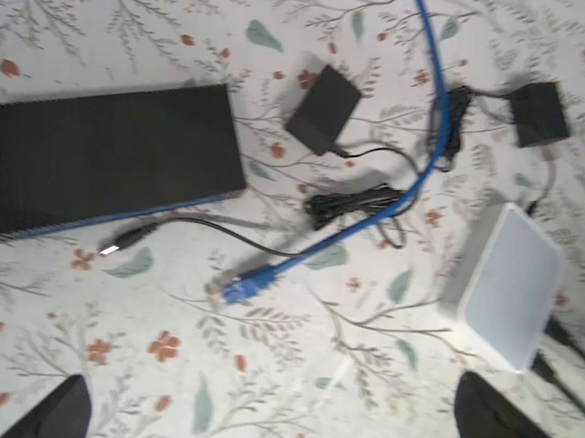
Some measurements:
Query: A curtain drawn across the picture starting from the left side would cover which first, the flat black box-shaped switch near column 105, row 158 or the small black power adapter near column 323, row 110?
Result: The flat black box-shaped switch
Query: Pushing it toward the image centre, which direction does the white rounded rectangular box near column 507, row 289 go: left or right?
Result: Left
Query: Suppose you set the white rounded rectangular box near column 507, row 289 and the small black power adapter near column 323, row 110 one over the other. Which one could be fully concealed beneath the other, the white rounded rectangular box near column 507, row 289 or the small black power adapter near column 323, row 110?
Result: The small black power adapter
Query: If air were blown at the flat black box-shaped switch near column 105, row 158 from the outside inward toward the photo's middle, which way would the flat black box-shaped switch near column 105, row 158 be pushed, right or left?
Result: Right
